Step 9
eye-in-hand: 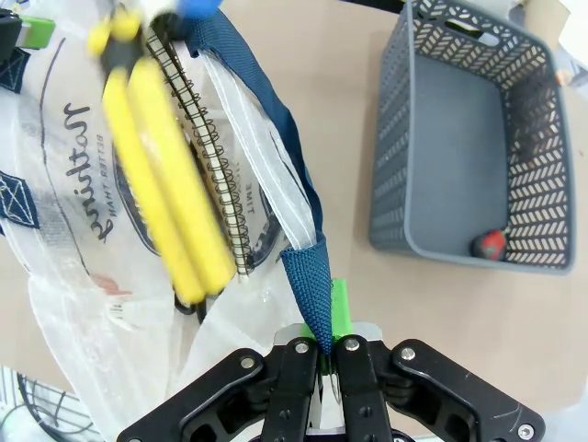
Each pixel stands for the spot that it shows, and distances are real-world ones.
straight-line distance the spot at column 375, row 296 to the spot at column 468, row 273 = 0.13m
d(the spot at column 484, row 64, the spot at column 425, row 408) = 0.47m
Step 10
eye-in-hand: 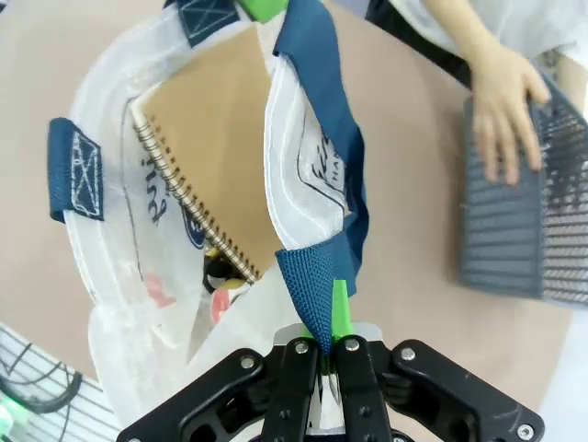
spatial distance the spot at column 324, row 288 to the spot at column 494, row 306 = 0.46m
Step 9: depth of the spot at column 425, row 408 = 0.09m
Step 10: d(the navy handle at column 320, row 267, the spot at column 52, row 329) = 0.34m
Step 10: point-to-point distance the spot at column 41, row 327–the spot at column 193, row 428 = 0.34m
